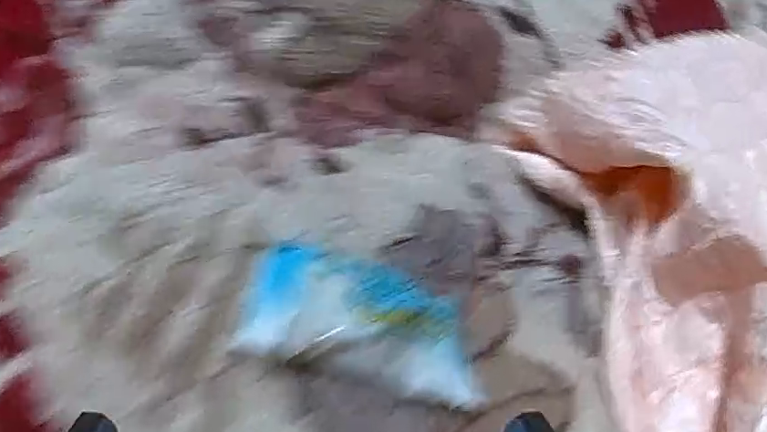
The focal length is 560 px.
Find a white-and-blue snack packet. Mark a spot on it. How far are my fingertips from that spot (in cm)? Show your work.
Where the fingertips would meet: pixel (308, 415), depth ≈ 13.1 cm
White-and-blue snack packet: pixel (359, 316), depth ≈ 17.9 cm
Forward = object depth - fingertip depth = 17.9 - 13.1 = 4.8 cm
Right of the fingertips ≈ 1.7 cm
Down from the fingertips ≈ -2.0 cm
Total distance = √(forward² + right² + down²) = √(4.8² + 1.7² + (-2.0)²) = 5.5 cm
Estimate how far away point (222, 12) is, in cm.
25.2
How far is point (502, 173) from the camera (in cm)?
29.5
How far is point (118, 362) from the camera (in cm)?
17.7
